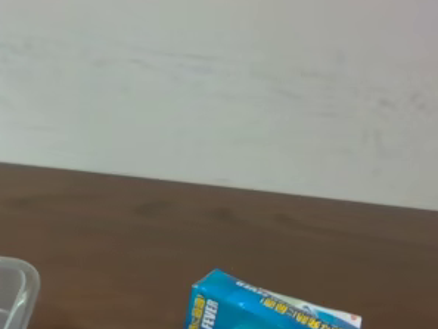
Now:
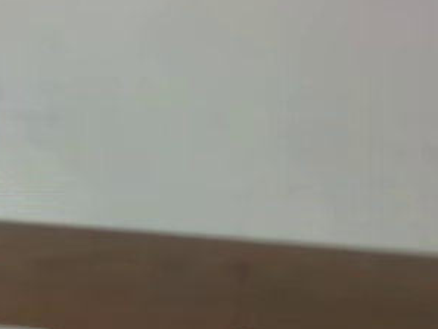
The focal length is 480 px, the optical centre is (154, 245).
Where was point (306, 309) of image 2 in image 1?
[284, 255]
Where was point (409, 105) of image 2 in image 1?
[400, 52]
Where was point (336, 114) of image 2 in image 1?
[326, 58]
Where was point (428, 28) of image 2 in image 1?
out of view
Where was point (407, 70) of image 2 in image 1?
[401, 14]
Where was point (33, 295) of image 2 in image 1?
[7, 234]
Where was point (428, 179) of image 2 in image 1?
[413, 131]
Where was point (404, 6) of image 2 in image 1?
out of view
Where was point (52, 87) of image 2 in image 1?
[29, 16]
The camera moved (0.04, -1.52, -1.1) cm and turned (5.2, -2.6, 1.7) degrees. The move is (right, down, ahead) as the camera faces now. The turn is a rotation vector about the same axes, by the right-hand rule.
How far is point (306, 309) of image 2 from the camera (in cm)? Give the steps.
Match in image 1: (284, 255)
Lens distortion: small
Without the rotation = (284, 255) rotated by (-5.2, 2.6, -1.7) degrees = (309, 295)
Disparity in y = 295 - 309 = -14 px
Pixels from centre = 295 - 245 = 50 px
Depth = (focal length · move down - pixels from centre · move ahead) / disparity = (480 · (-1.52) - 50 · (-1.1)) / (-14) = (-729.6 - (-55)) / (-14) = -674.6 / (-14) = 48.2 cm
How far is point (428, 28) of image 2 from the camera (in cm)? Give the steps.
Match in image 1: out of view, so can't triangulate
Depth by eye ≈ 52.4 cm
